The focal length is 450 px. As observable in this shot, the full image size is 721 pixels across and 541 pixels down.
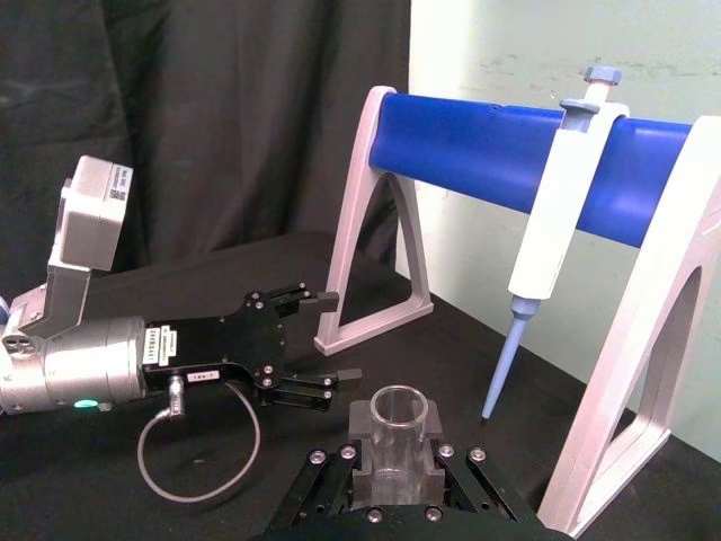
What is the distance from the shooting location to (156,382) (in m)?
0.303

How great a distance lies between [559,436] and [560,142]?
27.2cm

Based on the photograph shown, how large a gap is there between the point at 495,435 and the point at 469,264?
23.69 inches

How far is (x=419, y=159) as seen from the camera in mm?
385

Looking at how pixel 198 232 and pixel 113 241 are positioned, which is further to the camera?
pixel 198 232

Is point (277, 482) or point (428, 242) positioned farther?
point (428, 242)

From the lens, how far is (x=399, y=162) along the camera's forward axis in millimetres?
403

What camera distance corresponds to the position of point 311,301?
371mm

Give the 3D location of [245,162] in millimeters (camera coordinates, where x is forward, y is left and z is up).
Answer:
(737, 191, 180)

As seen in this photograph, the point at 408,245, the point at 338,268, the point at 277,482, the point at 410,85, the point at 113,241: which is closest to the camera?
the point at 113,241

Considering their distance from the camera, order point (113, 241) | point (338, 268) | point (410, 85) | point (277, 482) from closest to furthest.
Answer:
point (113, 241) < point (277, 482) < point (338, 268) < point (410, 85)

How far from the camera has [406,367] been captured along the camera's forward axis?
18.98 inches

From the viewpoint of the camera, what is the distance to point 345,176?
84.4 centimetres

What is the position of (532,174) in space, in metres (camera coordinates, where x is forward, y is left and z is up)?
(0.302, -0.118, 0.066)

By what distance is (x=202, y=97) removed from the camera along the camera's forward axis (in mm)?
686

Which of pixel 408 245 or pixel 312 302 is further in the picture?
pixel 408 245

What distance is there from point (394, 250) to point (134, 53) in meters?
0.597

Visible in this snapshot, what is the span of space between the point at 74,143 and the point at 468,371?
24.04 inches

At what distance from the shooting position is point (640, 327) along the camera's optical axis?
9.76 inches

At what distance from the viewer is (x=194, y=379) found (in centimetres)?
31.0

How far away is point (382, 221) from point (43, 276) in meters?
0.602

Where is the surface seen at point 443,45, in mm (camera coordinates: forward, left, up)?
(858, -163, 439)

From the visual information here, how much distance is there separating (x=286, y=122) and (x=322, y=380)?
53.9cm
